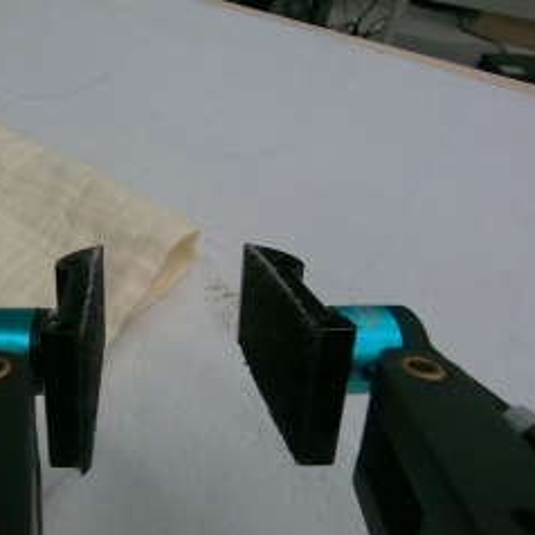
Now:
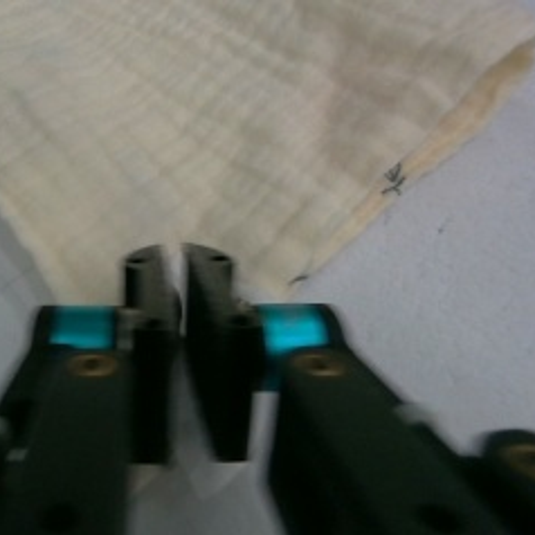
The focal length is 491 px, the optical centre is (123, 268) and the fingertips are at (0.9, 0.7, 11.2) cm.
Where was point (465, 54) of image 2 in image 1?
[158, 241]
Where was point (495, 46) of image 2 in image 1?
[173, 236]
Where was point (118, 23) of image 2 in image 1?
out of view
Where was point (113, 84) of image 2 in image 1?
out of view
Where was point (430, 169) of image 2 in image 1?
[136, 315]
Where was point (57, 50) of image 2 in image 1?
out of view
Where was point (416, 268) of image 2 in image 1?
[119, 386]
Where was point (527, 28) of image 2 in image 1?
[188, 227]
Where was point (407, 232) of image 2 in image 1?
[115, 361]
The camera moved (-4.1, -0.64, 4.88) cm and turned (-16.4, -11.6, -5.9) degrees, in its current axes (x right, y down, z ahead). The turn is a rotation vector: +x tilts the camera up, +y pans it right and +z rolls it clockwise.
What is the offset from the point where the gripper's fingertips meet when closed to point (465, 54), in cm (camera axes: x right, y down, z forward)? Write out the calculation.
In image 1: (158, 241)
Lens distortion: small
Without the rotation = (158, 241) rotated by (16.4, 11.6, 5.9) degrees = (277, 99)
Parallax in x = 277 - 465 = -188 px
Pixels from centre = 277 - 123 = 154 px
Depth = (focal length * move right - pixels from centre * move ahead) / parallax = (491 * (-4.1) - 154 * 4.88) / (-188) = (-2013.1 - 751.52) / (-188) = -2764.62 / (-188) = 14.7 cm
Right of the camera ≈ 10.4 cm
Down from the camera ≈ -6.5 cm
From the fingertips = (right, down, depth) - fingertips = (10.4, -6.5, 14.7) - (0.9, 0.7, 11.2) = (9.5, -7.2, 3.5) cm
Would closing now pinch that exact spot? no
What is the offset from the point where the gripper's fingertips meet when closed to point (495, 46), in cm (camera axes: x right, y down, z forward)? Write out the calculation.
In image 1: (173, 236)
Lens distortion: small
Without the rotation = (173, 236) rotated by (16.4, 11.6, 5.9) degrees = (295, 94)
Parallax in x = 295 - 495 = -200 px
Pixels from centre = 295 - 123 = 172 px
Depth = (focal length * move right - pixels from centre * move ahead) / parallax = (491 * (-4.1) - 172 * 4.88) / (-200) = (-2013.1 - 839.36) / (-200) = -2852.46 / (-200) = 14.3 cm
Right of the camera ≈ 11.0 cm
Down from the camera ≈ -6.5 cm
From the fingertips = (right, down, depth) - fingertips = (11.0, -6.5, 14.3) - (0.9, 0.7, 11.2) = (10.1, -7.2, 3.1) cm
Would closing now pinch that exact spot? no
